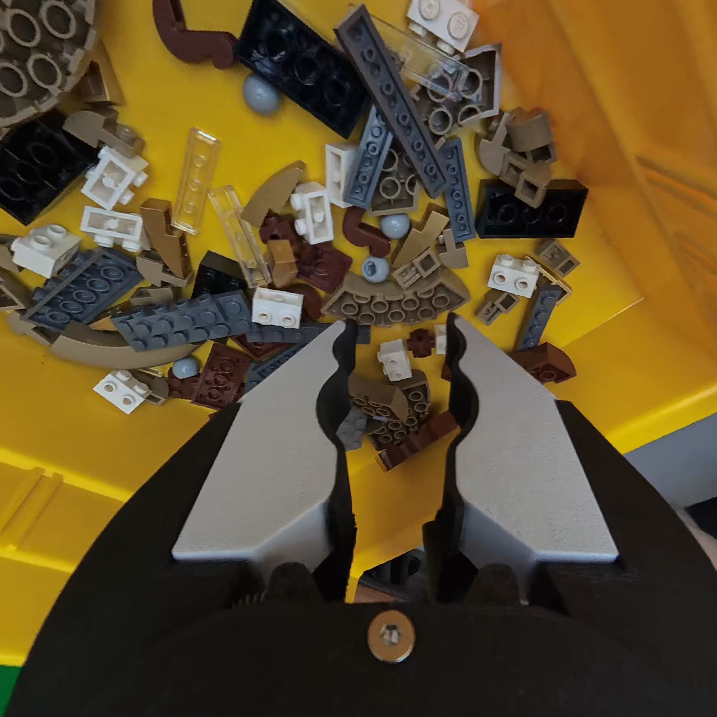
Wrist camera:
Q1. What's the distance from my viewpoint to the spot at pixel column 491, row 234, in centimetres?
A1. approximately 12.8 centimetres

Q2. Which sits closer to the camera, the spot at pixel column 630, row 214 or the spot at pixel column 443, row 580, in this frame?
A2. the spot at pixel column 630, row 214

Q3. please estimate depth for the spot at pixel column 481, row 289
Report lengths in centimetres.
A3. approximately 15.3 centimetres

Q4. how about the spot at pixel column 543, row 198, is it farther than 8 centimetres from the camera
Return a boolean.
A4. true

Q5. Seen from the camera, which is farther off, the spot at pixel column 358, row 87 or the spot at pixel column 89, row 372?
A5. the spot at pixel column 89, row 372

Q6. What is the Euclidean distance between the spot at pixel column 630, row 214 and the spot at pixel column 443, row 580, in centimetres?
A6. approximately 14.8 centimetres

